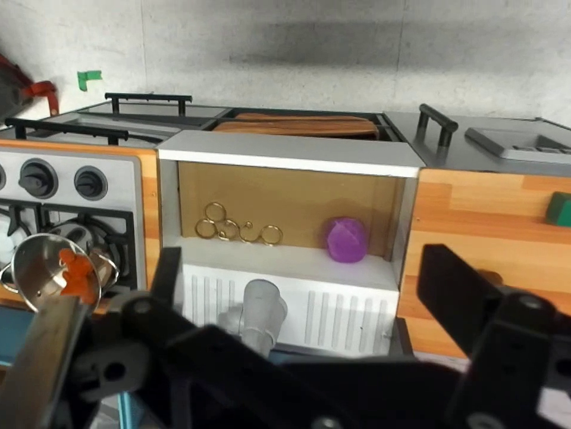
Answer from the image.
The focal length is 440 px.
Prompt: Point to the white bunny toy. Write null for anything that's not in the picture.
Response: null

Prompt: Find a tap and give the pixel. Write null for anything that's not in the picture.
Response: column 262, row 310

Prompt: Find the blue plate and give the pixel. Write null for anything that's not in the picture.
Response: null

